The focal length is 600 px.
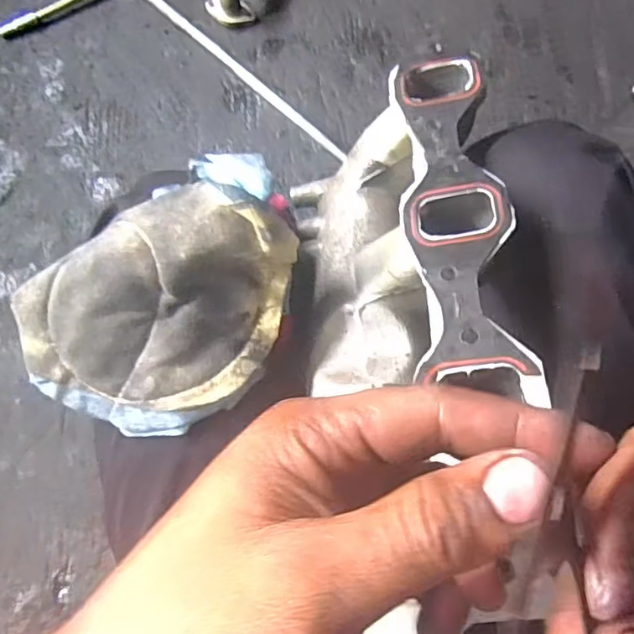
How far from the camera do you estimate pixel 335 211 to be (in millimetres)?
421

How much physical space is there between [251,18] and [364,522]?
3.126 ft

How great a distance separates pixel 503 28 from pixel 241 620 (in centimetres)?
95.2

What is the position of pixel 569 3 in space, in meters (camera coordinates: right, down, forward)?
(0.389, -0.483, 0.897)

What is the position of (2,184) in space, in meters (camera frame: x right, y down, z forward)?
(-0.459, -0.196, 0.923)

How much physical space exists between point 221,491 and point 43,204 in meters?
0.855

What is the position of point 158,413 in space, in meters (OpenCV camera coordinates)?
(-0.088, 0.054, 0.346)

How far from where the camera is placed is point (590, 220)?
337mm

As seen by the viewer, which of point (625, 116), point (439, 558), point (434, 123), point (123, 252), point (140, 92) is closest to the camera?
point (439, 558)

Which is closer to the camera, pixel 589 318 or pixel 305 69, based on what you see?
pixel 589 318

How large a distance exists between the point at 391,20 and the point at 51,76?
0.534 meters

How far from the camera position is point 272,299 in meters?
0.350

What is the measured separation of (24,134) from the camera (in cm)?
94.1

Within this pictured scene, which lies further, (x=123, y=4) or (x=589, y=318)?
(x=123, y=4)

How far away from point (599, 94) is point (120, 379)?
81.5 centimetres

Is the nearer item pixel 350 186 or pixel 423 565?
pixel 423 565

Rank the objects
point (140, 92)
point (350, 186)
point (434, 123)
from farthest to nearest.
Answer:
point (140, 92) > point (350, 186) > point (434, 123)

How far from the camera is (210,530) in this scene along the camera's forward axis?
164mm

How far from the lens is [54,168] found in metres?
0.923

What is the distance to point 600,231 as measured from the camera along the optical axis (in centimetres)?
33.8

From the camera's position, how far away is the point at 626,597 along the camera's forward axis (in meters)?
0.147

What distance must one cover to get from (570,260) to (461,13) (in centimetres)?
72.1

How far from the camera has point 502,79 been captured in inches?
34.52
